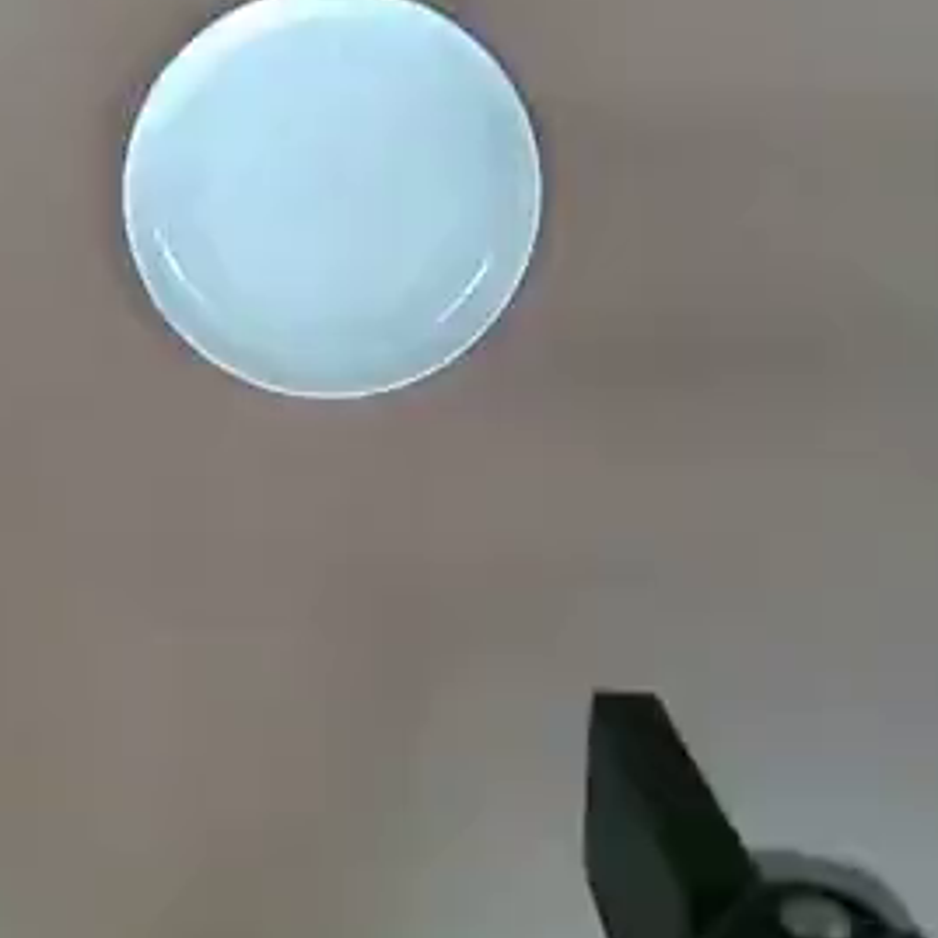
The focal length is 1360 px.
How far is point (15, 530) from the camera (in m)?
0.655
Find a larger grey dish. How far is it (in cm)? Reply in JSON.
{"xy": [337, 187], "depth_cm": 61.0}
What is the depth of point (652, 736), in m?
0.126
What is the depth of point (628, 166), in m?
0.619
